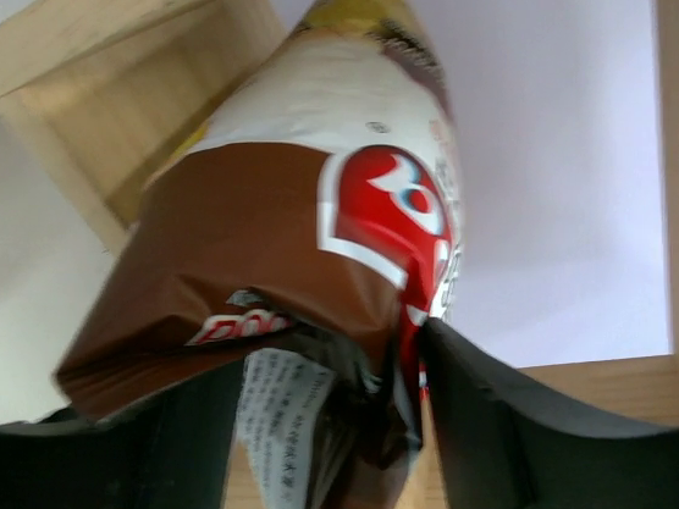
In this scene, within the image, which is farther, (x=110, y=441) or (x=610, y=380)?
(x=610, y=380)

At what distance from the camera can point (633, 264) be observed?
0.500 m

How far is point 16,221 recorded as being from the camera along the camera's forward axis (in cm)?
34.7

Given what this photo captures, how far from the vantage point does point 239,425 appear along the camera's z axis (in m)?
0.131

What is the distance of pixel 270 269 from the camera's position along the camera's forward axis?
0.100 metres

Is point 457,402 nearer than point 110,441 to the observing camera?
No

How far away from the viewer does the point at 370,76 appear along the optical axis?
16.7cm

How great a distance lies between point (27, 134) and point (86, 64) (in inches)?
1.33

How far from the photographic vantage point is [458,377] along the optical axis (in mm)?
108

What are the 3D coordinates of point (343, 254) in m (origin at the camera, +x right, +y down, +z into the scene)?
(0.001, 0.000, 0.107)

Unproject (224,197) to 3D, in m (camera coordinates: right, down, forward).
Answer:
(-0.027, -0.013, 0.112)

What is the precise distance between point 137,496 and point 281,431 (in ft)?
0.192

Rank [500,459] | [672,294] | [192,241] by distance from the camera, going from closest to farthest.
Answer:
[500,459]
[192,241]
[672,294]

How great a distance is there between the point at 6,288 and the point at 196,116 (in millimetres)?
222

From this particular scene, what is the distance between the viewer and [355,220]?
0.113 meters

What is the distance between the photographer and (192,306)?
0.092 m

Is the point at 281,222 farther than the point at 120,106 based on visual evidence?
No

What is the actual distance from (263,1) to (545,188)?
1.044ft

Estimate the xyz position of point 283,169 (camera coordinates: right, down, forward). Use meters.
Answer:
(-0.014, -0.021, 0.118)

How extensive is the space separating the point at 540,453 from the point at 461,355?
0.146ft

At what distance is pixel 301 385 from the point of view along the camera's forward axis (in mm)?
123

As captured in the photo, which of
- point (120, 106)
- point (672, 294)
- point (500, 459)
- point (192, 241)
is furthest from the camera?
point (672, 294)

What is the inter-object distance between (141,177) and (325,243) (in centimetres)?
10.4
